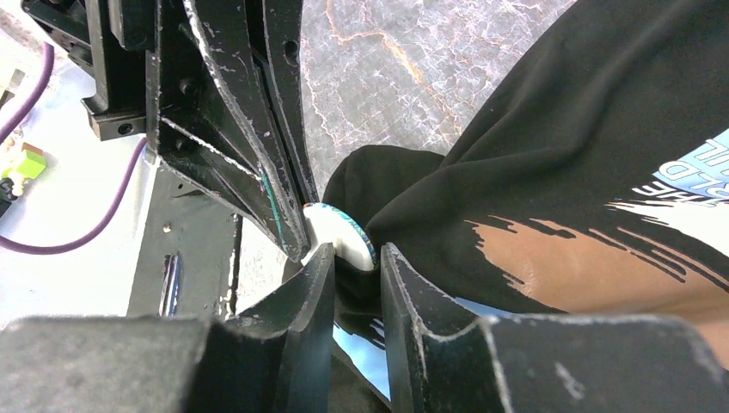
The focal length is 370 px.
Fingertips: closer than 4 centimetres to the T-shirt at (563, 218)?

No.

